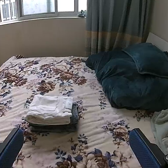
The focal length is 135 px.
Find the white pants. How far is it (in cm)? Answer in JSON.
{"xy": [51, 110], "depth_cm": 83.1}
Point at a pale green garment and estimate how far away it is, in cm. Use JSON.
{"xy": [166, 130], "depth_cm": 80.6}
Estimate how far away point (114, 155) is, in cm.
74.9
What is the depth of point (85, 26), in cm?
173.9
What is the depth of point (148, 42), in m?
1.576
